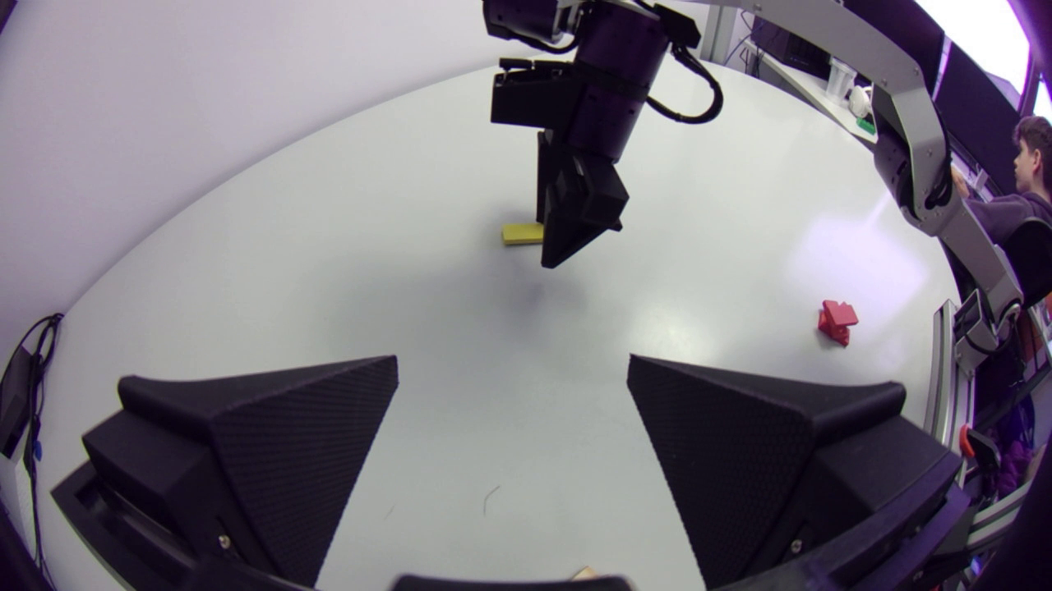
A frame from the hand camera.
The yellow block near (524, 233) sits 13 inches from the camera.
